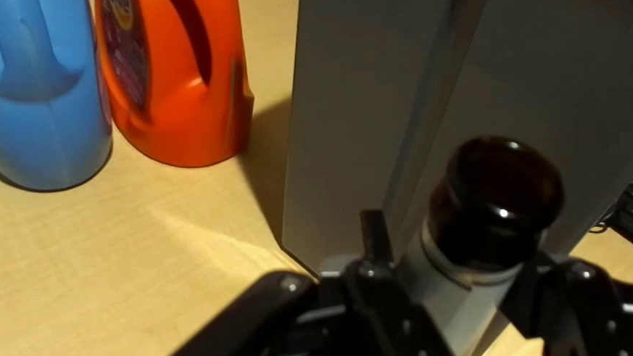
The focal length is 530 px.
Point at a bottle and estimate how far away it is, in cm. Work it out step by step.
Location: (481, 238)
Opposite edges: (427, 214), (521, 268)
Apparent size = √((521 − 427)² + (268 − 214)²) = 108 px
True size ≈ 2.5 cm
Distance = focal length × true size ÷ apparent size = 530 × 2.5 ÷ 108 = 12.3 cm
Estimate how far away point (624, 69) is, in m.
0.215
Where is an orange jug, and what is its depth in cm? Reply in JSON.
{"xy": [176, 122], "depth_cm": 49.6}
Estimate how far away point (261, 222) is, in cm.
49.9
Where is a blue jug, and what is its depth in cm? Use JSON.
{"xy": [39, 119], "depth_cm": 41.5}
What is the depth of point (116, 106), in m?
0.545
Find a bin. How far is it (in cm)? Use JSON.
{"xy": [365, 97], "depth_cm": 31.8}
